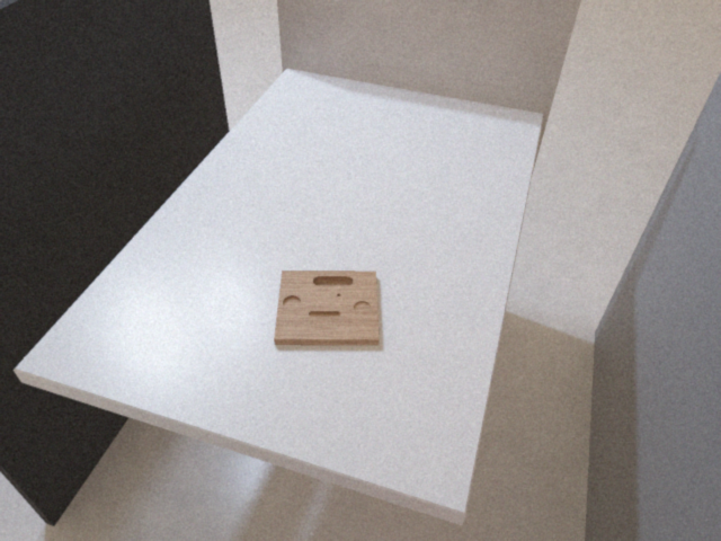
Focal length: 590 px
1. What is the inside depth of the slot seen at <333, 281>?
0.009 m
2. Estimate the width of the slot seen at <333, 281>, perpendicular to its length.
0.019 m
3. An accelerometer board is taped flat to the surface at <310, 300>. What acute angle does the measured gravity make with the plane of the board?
90°
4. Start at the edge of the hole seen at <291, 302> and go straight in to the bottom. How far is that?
0.004 m
